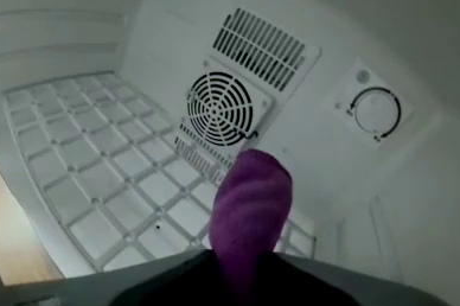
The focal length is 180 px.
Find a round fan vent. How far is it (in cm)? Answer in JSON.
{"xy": [221, 113], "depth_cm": 18.1}
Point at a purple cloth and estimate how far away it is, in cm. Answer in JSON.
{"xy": [253, 201], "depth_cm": 11.0}
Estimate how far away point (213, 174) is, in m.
0.196
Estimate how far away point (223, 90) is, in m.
0.172
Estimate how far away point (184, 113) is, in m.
0.211
